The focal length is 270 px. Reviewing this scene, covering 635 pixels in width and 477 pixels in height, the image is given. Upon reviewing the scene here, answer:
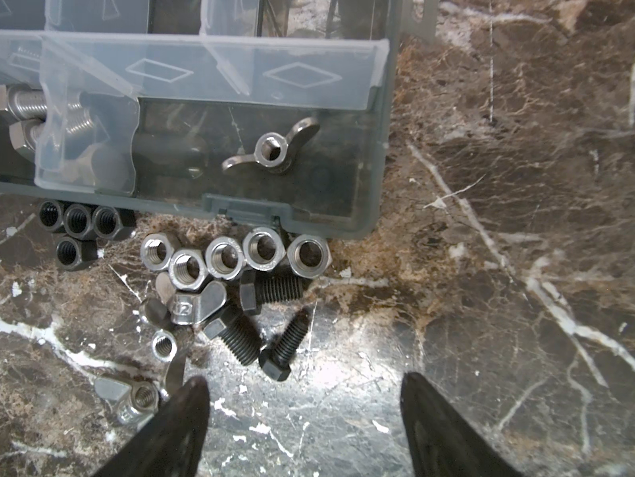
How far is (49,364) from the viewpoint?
184 millimetres

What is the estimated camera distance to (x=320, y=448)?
0.164 meters

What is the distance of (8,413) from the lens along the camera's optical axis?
0.190 metres

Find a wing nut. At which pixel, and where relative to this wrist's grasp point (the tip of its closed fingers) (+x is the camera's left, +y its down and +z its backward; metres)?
(272, 150), offset (0.020, -0.095, -0.053)

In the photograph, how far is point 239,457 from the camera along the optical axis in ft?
0.558

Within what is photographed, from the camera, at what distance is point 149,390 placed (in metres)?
0.169

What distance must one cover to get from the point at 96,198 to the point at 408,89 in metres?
0.168

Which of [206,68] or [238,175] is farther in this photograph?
[238,175]

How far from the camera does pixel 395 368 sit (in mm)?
157

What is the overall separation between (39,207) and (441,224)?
25.1 cm

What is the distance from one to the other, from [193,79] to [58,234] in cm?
14.5

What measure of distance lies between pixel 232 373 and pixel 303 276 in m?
0.079

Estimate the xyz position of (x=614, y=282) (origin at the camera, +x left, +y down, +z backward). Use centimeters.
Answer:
(-15.1, 2.1, -14.3)

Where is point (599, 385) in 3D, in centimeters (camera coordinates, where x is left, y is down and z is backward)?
(-14.6, 7.1, -14.5)

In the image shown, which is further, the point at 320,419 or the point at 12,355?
the point at 12,355

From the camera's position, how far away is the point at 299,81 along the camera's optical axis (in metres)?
0.127

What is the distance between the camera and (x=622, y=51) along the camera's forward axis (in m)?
0.139

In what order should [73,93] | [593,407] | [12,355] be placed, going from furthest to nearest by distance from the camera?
[12,355] → [593,407] → [73,93]
